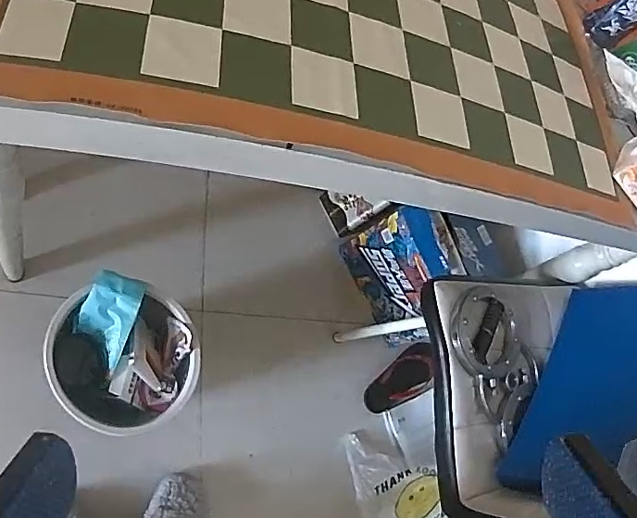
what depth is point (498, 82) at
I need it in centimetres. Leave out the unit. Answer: 72.5
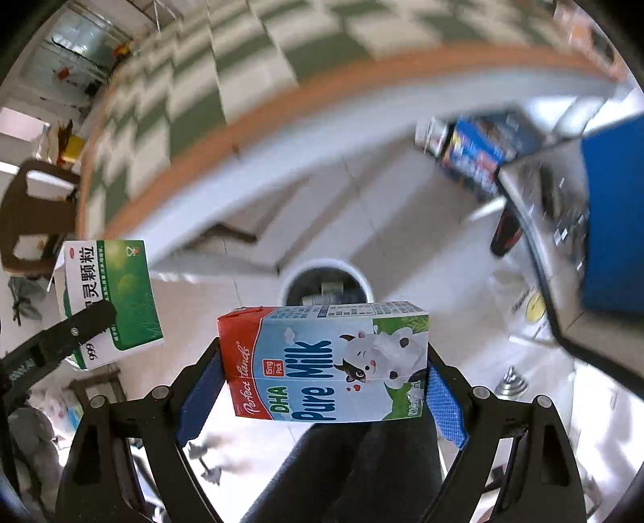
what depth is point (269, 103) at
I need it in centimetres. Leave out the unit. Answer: 16.9
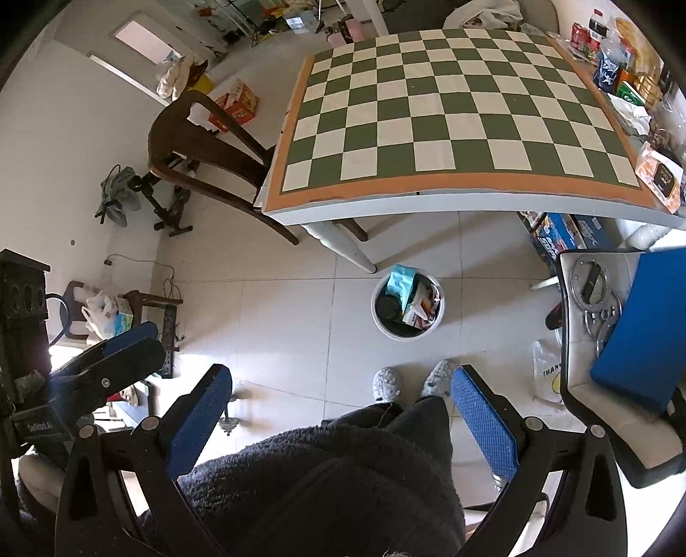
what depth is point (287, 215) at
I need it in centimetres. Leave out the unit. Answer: 57.5
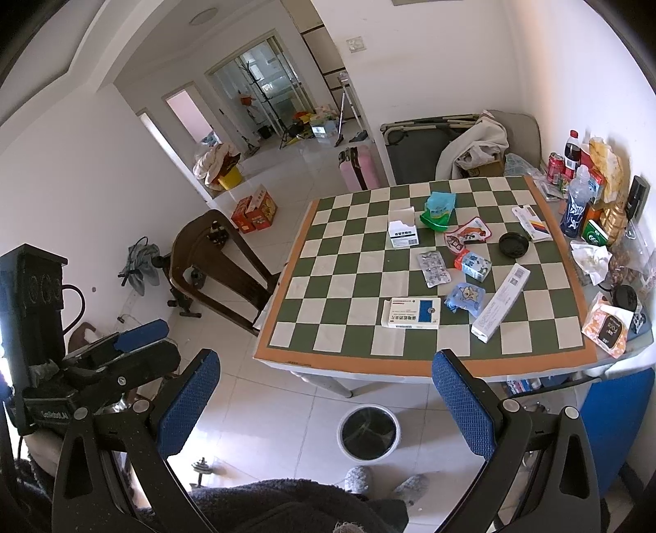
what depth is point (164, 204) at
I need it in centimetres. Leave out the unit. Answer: 230.7
